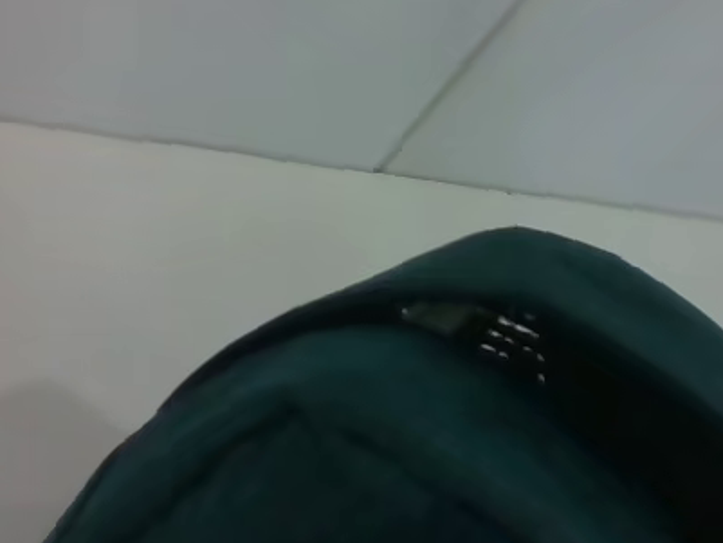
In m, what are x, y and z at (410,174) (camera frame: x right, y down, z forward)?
(0.025, -0.049, 0.554)

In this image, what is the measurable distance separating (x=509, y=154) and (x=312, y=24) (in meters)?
0.166

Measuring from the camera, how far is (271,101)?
0.472 m

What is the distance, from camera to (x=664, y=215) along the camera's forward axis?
695 mm

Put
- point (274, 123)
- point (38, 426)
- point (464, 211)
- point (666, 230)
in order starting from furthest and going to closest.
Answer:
point (666, 230) → point (464, 211) → point (274, 123) → point (38, 426)

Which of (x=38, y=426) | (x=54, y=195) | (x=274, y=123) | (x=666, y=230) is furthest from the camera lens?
(x=666, y=230)

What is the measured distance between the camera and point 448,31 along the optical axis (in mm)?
474

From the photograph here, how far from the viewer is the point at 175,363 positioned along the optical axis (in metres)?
0.394

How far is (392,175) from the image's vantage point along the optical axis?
550mm

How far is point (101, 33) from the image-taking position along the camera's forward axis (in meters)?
0.407

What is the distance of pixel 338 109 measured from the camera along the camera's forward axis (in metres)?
0.492

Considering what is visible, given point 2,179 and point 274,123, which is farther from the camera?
point 274,123

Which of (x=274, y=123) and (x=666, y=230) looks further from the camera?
(x=666, y=230)

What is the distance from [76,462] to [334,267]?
16.6 centimetres

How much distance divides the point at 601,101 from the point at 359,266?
6.51 inches

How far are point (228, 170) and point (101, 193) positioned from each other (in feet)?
0.225

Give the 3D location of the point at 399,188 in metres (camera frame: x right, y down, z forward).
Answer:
(0.019, -0.041, 0.546)

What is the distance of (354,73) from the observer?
476 mm

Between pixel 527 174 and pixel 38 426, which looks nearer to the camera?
pixel 38 426

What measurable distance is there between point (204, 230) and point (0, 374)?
0.394 feet

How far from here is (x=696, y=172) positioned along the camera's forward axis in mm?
662

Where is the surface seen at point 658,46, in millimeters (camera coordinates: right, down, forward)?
(146, -110, 536)

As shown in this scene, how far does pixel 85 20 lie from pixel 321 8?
9.2cm
